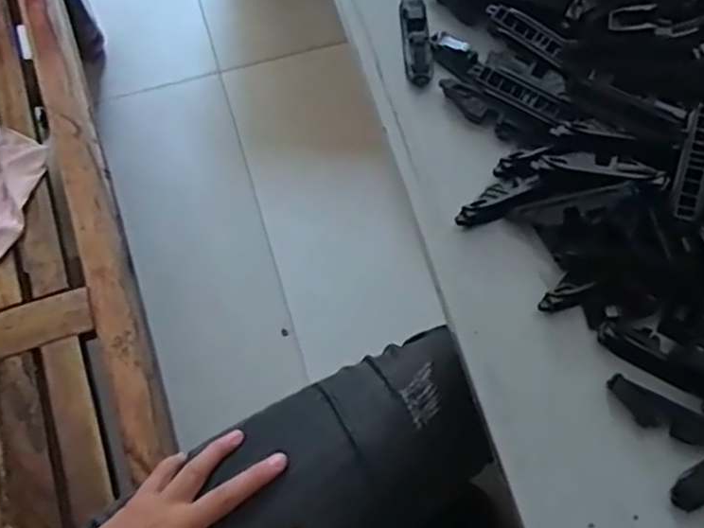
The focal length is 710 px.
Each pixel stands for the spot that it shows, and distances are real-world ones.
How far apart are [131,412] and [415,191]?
395mm

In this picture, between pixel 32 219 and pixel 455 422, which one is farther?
pixel 32 219

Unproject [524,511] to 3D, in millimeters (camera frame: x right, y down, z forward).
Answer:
(102, 145, 417)

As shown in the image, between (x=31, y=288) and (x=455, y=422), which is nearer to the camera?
(x=455, y=422)

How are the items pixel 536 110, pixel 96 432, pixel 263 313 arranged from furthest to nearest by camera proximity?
1. pixel 263 313
2. pixel 96 432
3. pixel 536 110

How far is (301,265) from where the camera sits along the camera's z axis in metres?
1.11

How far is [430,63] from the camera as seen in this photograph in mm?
512

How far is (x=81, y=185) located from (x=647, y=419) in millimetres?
623

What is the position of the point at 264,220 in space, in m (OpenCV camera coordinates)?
(-0.137, -0.069, 1.125)

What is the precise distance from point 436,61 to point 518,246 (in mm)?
149

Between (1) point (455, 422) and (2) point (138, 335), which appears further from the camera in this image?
(2) point (138, 335)

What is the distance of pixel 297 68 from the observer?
1.17 meters

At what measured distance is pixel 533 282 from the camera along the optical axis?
46.0 cm

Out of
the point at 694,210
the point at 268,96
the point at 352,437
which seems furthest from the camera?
the point at 268,96

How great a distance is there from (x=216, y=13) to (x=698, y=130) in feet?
3.48

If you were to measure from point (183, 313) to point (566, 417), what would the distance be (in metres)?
0.75

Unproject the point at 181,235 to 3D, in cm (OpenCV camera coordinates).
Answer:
(-26.4, -4.5, 111.7)

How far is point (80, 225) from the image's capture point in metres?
0.77

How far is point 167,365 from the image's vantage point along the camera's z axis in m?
1.03

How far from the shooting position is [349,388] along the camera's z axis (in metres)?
0.57

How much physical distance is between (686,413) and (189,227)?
846mm

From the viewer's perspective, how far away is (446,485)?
0.55m

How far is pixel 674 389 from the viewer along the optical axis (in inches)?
16.73
